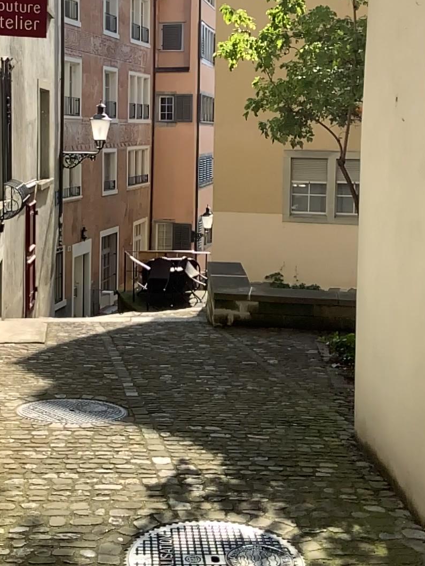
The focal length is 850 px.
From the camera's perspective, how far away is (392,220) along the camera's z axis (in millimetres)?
4350

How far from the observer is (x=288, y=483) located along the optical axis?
14.3 ft

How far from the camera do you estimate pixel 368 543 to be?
12.0 feet

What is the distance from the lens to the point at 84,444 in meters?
4.78

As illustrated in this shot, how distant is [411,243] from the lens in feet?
13.0

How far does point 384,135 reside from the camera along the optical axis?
4555 mm

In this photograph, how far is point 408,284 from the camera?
4.04 meters

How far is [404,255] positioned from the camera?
4110 millimetres

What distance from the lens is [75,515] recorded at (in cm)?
381
